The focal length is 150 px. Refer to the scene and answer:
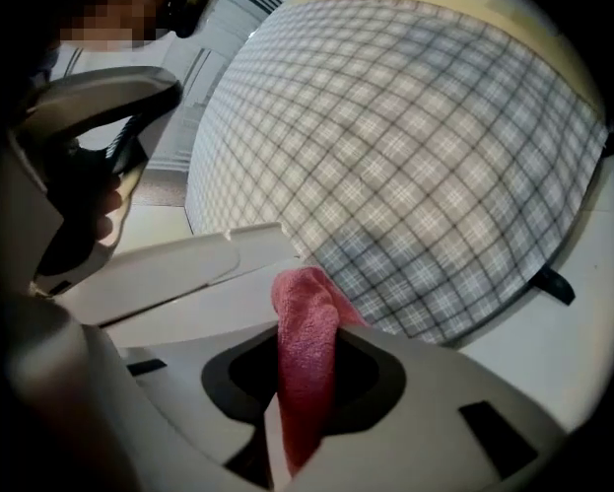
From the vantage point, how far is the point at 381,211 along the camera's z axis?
0.932ft

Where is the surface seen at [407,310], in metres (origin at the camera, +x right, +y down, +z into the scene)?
(0.220, 0.141, 0.275)

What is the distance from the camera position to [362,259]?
32.2cm

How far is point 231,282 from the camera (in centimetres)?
14.4

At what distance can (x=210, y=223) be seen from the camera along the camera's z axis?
0.799 meters

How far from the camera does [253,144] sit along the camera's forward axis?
462 millimetres

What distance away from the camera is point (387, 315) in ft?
0.994

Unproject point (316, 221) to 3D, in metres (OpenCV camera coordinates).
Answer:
(0.025, -0.062, 0.371)

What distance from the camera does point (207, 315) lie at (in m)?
0.111

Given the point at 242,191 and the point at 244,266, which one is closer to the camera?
the point at 244,266

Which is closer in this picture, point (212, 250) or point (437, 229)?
point (212, 250)

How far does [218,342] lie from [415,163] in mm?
372

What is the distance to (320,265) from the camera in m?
0.384

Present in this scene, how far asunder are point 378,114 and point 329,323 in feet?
1.303

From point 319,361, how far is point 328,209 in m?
0.318

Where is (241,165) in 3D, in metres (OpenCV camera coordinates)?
(-0.254, -0.314, 0.514)

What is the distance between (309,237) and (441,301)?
338 millimetres

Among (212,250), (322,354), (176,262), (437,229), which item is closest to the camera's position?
(322,354)

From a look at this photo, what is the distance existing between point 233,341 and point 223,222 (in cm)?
73.9

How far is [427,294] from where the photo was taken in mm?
249

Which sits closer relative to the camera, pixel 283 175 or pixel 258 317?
pixel 258 317

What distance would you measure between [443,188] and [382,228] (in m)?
0.144

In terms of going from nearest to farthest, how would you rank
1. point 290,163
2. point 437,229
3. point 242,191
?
point 437,229 < point 290,163 < point 242,191
